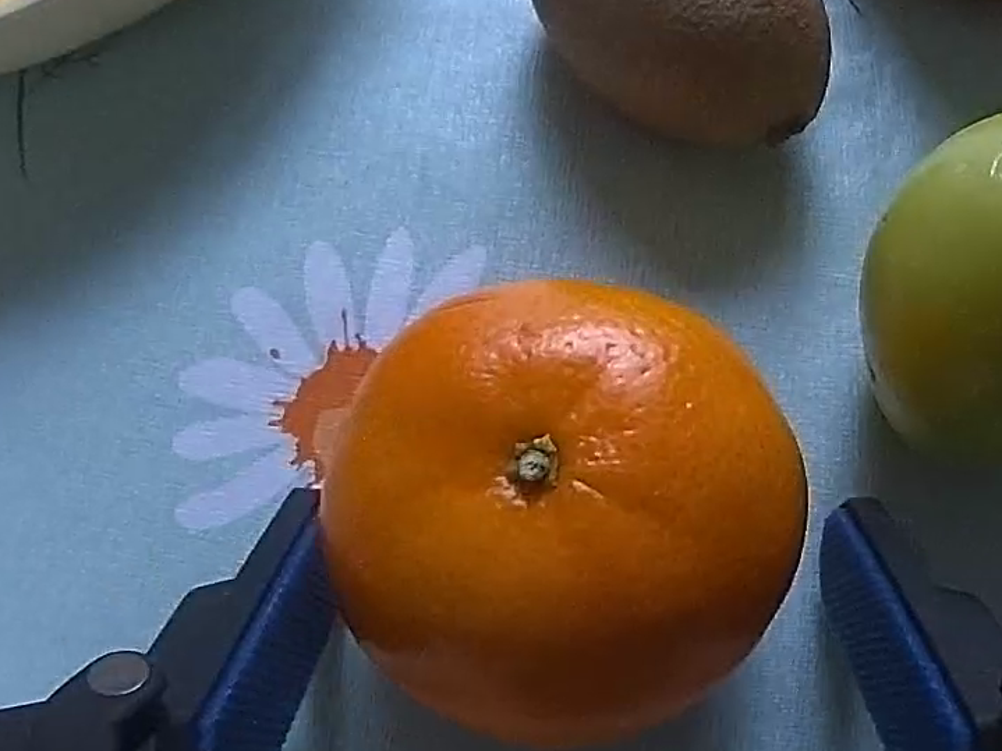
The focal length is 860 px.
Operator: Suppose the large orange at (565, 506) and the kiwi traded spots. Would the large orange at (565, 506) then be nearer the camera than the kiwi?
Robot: No
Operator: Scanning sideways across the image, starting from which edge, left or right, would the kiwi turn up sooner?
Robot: Right
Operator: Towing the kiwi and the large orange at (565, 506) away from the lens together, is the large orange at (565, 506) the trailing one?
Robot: Yes
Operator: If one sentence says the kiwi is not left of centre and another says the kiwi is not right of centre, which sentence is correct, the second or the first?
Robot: The first
